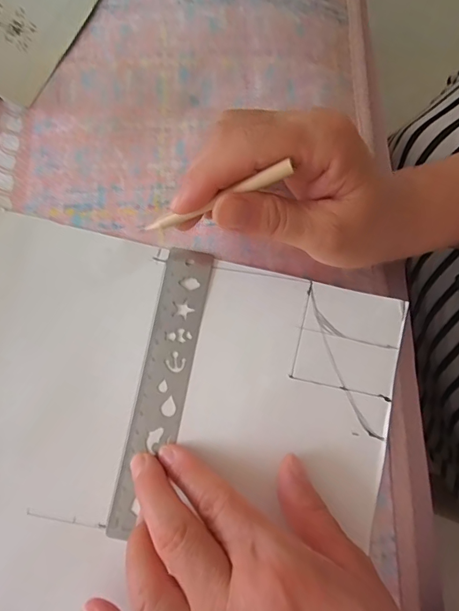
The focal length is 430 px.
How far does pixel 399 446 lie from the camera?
242mm

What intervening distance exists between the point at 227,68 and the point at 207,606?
29.7 centimetres

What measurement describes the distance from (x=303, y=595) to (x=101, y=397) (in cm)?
14.0

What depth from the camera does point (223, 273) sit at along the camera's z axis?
0.818 feet

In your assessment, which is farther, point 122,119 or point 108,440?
point 122,119

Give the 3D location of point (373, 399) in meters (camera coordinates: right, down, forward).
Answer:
(0.080, 0.052, 0.235)

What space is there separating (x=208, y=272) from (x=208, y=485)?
0.373 ft

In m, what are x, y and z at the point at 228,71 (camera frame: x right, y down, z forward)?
(0.000, -0.154, 0.283)

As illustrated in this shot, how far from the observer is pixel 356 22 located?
307 mm

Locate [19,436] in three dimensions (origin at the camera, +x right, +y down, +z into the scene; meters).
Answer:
(-0.114, 0.071, 0.238)

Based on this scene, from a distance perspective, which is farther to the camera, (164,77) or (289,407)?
(164,77)

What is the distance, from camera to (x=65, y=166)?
0.868ft

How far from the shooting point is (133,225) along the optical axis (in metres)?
0.258

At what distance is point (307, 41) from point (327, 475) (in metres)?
0.273

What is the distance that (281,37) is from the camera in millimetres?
283

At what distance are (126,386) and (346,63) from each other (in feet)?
0.848

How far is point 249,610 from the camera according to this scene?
0.547 feet

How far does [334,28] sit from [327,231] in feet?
0.614

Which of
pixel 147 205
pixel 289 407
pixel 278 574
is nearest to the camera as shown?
pixel 278 574

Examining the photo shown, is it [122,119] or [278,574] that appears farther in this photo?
[122,119]

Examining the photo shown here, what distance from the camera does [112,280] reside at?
0.254m

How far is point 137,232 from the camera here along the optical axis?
0.844 ft

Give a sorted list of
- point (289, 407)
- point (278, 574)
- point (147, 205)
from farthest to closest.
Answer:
point (147, 205), point (289, 407), point (278, 574)
